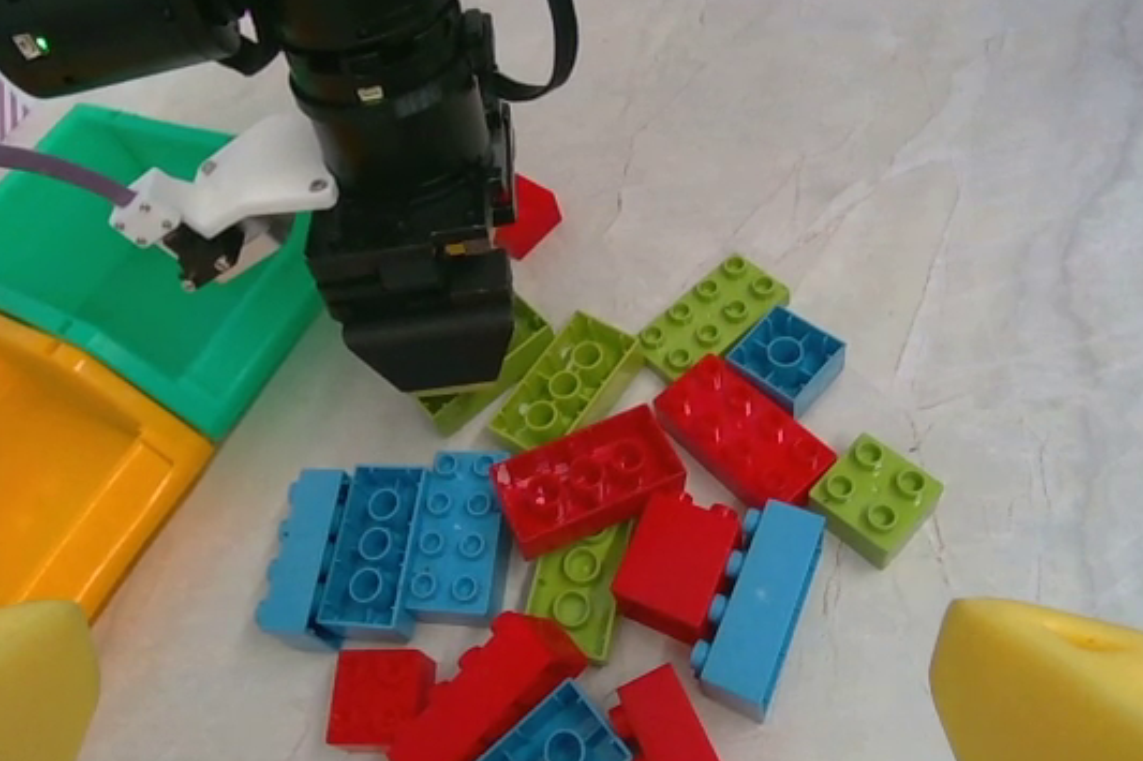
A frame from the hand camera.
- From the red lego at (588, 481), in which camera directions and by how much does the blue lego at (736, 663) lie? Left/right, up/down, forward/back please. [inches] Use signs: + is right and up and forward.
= [1.6, -1.8, -2.0]
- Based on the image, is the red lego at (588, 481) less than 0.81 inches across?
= No.
